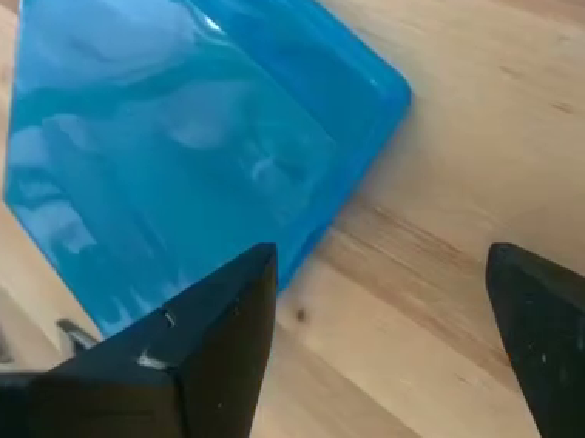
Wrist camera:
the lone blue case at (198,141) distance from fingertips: 66 millimeters.
